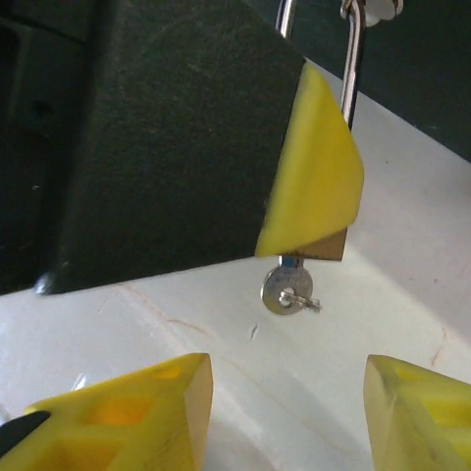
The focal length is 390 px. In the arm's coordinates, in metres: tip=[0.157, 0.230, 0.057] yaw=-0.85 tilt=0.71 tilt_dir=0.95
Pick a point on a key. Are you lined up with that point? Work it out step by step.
Key: at (287, 288)
Going straight down, the gripper lands at: (312, 356)
Gap right in the picture: about -0.002 m
Gap up in the picture: about 0.020 m
Picture right, in the arm's axes = (cos(yaw), sin(yaw)) = (cos(-0.85), sin(-0.85)) = (0.660, -0.751)
Picture up, in the arm's axes = (-sin(yaw), cos(yaw)) = (0.751, 0.660)
Move = gap right * picture right + gap up * picture up = -0.002 * (0.660, -0.751) + 0.020 * (0.751, 0.660) = (0.014, 0.015) m
Goal = tip + move = (0.157, 0.230) + (0.014, 0.015) = (0.171, 0.245) m
Length of the move = sqrt(0.014^2 + 0.015^2) = 0.021 m
Lined up (within 0.02 m)? 0.021 >= 0.02, so no
